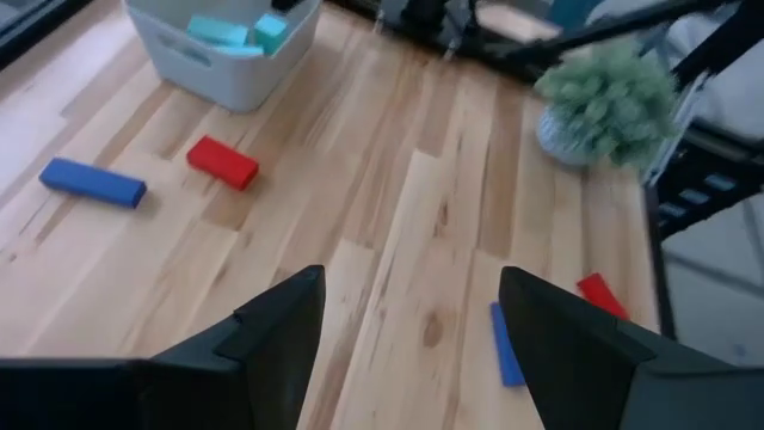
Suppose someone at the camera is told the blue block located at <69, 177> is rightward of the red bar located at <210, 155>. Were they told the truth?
No.
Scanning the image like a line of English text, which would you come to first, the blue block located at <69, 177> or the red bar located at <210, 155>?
The blue block.
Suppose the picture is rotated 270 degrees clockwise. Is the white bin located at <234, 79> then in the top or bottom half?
Bottom.
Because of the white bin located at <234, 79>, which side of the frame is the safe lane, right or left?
Right.
